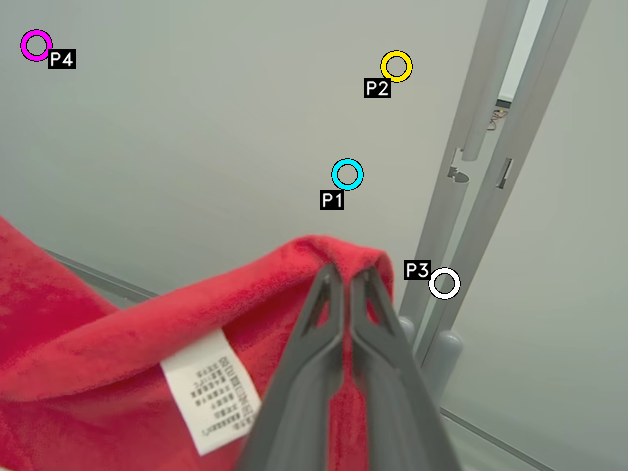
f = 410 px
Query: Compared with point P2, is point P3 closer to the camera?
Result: No.
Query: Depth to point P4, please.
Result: Maybe 60.1 cm.
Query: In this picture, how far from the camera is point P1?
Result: 50.9 cm or so.
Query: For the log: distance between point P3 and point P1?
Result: Estimated: 19.6 cm.
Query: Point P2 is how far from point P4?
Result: 53.1 cm or so.
